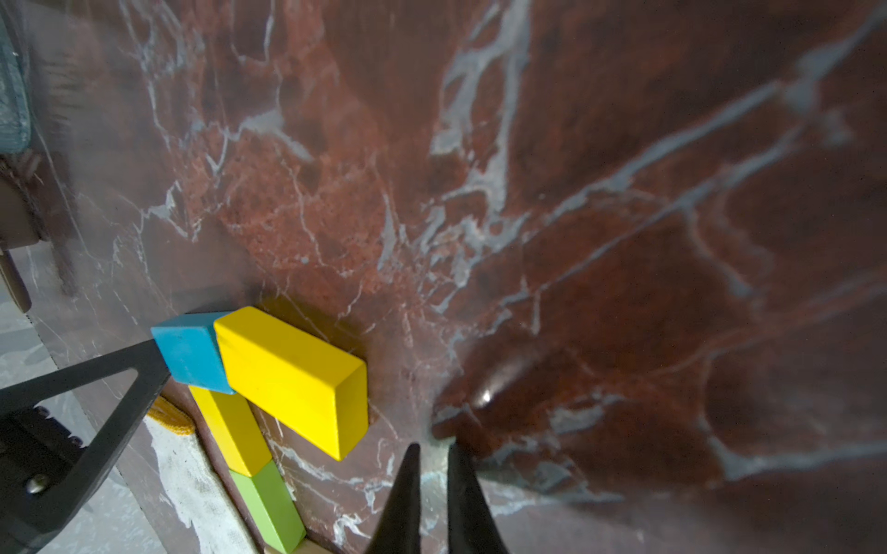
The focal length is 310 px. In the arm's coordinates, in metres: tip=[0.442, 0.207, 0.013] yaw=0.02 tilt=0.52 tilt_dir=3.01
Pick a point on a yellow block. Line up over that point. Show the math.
Yellow block: pixel (288, 378)
Spot straight below the gripper: (441, 446)
Offset right in the picture ≈ -0.048 m
Offset up in the picture ≈ 0.017 m
Picture right, in the arm's axes = (cos(yaw), sin(yaw)) = (cos(0.02), sin(0.02)) = (1.000, 0.020)
Picture up, in the arm's axes = (-sin(yaw), cos(yaw)) = (-0.020, 1.000)
Move = offset right × picture right + offset up × picture up = -0.048 × (1.000, 0.020) + 0.017 × (-0.020, 1.000) = (-0.048, 0.016) m
Goal = tip + move = (0.442, 0.207) + (-0.048, 0.016) = (0.394, 0.223) m
Length of the move = √((-0.048)² + 0.016²) = 0.051 m
Lined up to begin with (within 0.02 m)? 0.051 ≥ 0.02, so no
